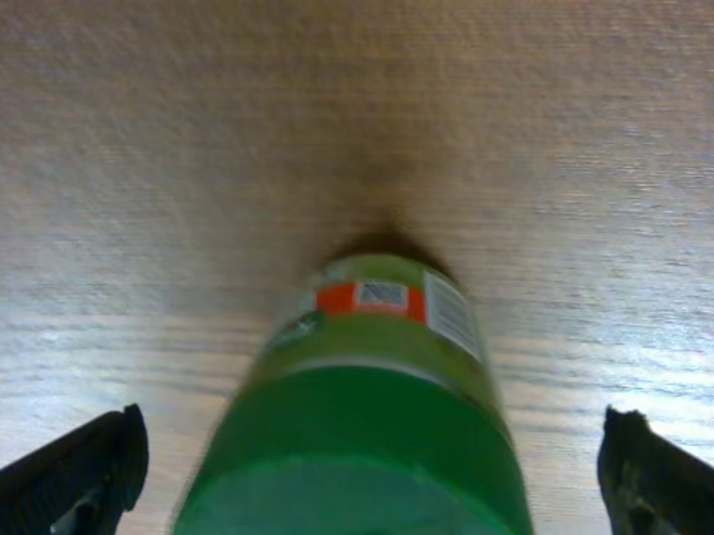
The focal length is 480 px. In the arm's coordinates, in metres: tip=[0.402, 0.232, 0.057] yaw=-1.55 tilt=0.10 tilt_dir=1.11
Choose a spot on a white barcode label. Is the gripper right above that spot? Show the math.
White barcode label: pixel (383, 294)
Going straight down, the gripper lands at: (359, 443)
Gap right in the image ≈ 0.002 m
Gap up in the image ≈ 0.019 m
Image right, in the arm's axes = (cos(yaw), sin(yaw)) = (cos(-1.55), sin(-1.55)) = (0.021, -1.000)
Image up, in the arm's axes = (-sin(yaw), cos(yaw)) = (1.000, 0.021)
Move = gap right * image right + gap up * image up = 0.002 * (0.021, -1.000) + 0.019 * (1.000, 0.021) = (0.019, -0.002) m
Goal = tip + move = (0.402, 0.232) + (0.019, -0.002) = (0.421, 0.230) m
Length of the move = sqrt(0.019^2 + (-0.002)^2) = 0.019 m
Lined up (within 0.02 m)? 0.019 < 0.02, so yes
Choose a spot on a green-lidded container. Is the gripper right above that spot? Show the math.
Green-lidded container: pixel (362, 446)
Going straight down, the gripper lands at: (359, 443)
Gap right in the image ≈ 0.001 m
Gap up in the image ≈ 0.015 m
Image right, in the arm's axes = (cos(yaw), sin(yaw)) = (cos(-1.55), sin(-1.55)) = (0.021, -1.000)
Image up, in the arm's axes = (-sin(yaw), cos(yaw)) = (1.000, 0.021)
Move = gap right * image right + gap up * image up = 0.001 * (0.021, -1.000) + 0.015 * (1.000, 0.021) = (0.015, -0.001) m
Goal = tip + move = (0.402, 0.232) + (0.015, -0.001) = (0.417, 0.231) m
Length of the move = sqrt(0.015^2 + (-0.001)^2) = 0.015 m
Lined up (within 0.02 m)? 0.015 < 0.02, so yes
